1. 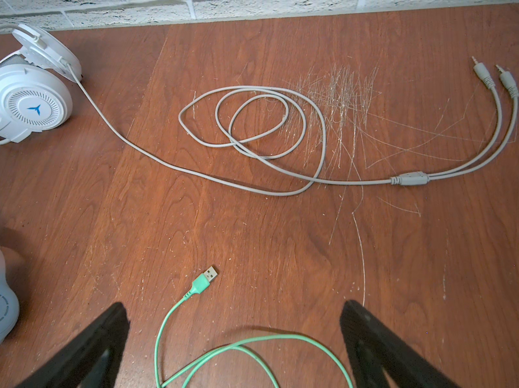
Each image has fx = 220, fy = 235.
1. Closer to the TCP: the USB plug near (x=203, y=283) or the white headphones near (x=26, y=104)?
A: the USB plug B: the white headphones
A
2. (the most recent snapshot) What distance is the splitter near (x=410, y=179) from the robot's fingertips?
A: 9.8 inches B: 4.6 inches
A
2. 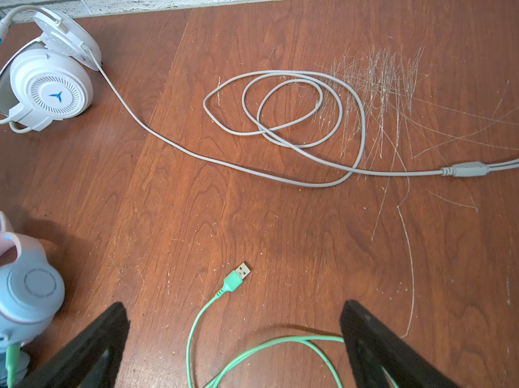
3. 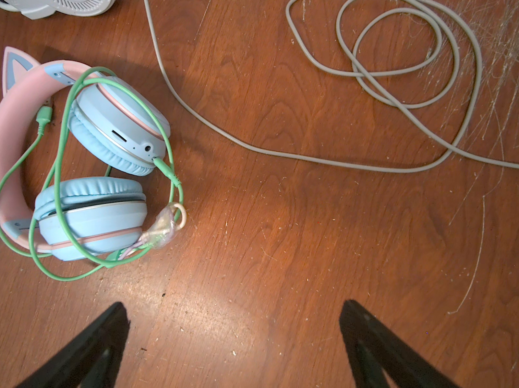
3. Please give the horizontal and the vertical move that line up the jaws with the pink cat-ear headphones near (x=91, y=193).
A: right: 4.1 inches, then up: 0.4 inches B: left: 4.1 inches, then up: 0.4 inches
B
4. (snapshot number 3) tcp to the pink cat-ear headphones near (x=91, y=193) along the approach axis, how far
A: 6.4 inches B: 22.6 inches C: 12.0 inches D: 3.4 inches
D
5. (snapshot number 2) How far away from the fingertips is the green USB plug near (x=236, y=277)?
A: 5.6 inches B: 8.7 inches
A
